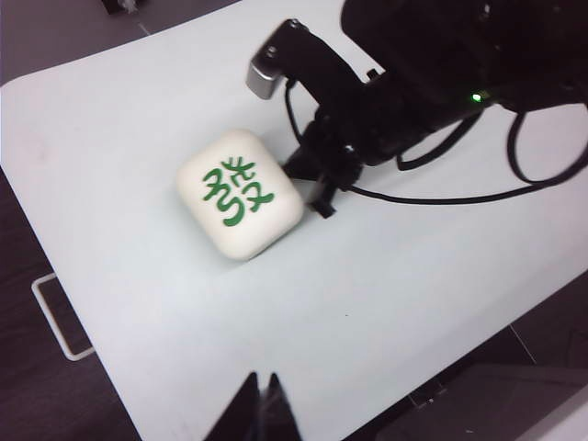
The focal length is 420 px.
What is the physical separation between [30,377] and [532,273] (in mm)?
1066

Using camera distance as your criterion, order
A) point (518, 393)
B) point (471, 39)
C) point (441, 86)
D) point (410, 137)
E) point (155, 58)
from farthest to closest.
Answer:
point (518, 393) > point (155, 58) > point (410, 137) > point (441, 86) > point (471, 39)

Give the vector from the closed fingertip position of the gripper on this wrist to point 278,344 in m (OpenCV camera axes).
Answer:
(-0.012, 0.078, 0.300)

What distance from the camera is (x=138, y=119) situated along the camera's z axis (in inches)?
16.64

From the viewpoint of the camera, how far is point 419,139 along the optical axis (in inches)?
11.36

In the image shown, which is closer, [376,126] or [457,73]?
[457,73]

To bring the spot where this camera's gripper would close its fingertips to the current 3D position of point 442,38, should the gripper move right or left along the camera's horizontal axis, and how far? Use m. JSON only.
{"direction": "right", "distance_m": 0.080}

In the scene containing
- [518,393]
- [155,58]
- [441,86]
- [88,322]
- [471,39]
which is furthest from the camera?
[518,393]

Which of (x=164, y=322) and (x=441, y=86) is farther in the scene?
(x=164, y=322)

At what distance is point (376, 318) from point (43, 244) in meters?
0.323

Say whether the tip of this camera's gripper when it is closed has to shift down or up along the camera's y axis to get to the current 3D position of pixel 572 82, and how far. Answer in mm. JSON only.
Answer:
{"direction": "up", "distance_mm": 105}

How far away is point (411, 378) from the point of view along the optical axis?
400 millimetres

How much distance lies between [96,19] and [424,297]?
0.788 meters

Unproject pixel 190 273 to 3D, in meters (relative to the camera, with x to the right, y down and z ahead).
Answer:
(-0.107, 0.050, 0.401)

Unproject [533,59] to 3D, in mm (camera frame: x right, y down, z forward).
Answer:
(113, -79, 204)

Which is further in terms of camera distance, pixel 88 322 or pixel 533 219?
pixel 533 219

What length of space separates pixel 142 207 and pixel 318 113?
201 mm

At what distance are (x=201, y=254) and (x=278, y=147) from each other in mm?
134

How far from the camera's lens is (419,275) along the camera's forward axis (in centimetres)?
42.0

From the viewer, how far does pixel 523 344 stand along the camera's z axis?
1.128 metres

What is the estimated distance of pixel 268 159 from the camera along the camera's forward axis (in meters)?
0.359

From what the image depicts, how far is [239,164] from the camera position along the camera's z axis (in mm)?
351

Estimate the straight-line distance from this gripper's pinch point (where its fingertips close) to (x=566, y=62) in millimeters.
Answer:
200

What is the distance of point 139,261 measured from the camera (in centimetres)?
39.8

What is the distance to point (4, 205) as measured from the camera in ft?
3.370

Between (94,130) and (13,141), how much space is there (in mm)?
75

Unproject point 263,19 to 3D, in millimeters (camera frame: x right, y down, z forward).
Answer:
(-42, -220, 456)
